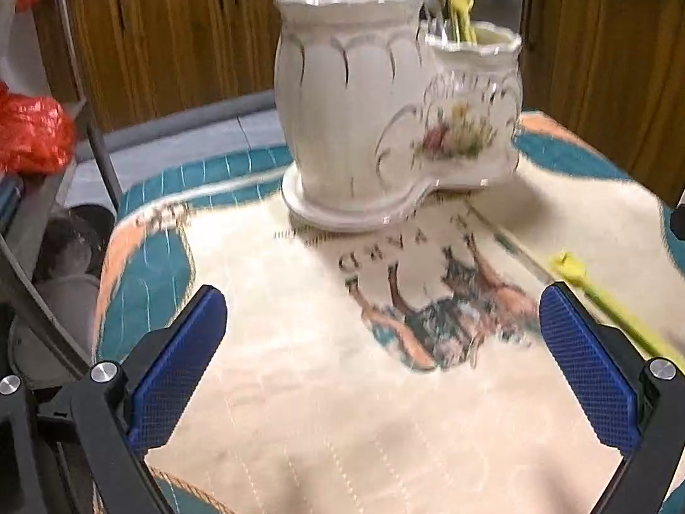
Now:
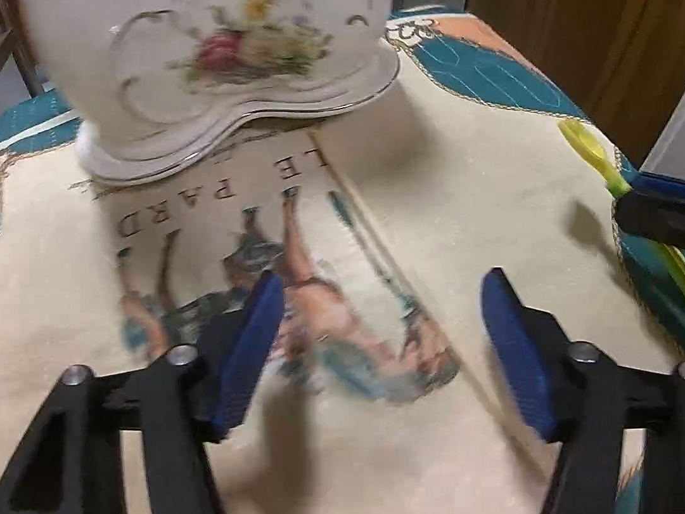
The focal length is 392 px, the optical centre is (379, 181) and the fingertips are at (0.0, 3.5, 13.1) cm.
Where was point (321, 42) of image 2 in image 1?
[490, 136]
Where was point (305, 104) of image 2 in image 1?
[466, 180]
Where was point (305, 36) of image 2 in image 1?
[484, 132]
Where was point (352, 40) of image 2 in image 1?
[504, 136]
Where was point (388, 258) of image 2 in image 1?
[543, 271]
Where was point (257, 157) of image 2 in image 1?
[435, 215]
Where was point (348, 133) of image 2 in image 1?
[491, 199]
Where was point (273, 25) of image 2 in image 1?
[467, 123]
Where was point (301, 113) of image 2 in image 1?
[463, 186]
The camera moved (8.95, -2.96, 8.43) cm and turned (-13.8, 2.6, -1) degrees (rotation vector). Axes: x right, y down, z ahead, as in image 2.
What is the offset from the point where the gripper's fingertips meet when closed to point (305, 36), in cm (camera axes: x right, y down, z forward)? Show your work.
Same point in image 1: (484, 132)
Lens distortion: small
With the camera's turn undone = (484, 132) rotated by (13.8, -2.6, 1) degrees = (473, 34)
Parallax in x = 473 - 305 = 168 px
Pixels from centre = 473 - 379 = 94 px
Depth = (focal length * move right - pixels from centre * move ahead) / parallax = (392 * 8.95 - 94 * 8.43) / 168 = (3508.4 - 792.42) / 168 = 2715.98 / 168 = 16.2 cm
Right of the camera: about -3.2 cm
Down from the camera: about -6.4 cm
Offset = (right, down, depth) - fingertips = (-3.2, -6.4, 16.2) - (0.0, 3.5, 13.1) = (-3.2, -9.9, 3.1) cm
Between the fingers? no
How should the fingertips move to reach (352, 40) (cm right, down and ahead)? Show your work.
Same point in image 1: (504, 136)
Lens distortion: too large to triangulate
Estimated depth: about 16.5 cm
Right of the camera: about -1.2 cm
Down from the camera: about -6.2 cm
Offset = (right, down, depth) - fingertips = (-1.2, -6.2, 16.5) - (0.0, 3.5, 13.1) = (-1.2, -9.7, 3.4) cm
Between the fingers? no
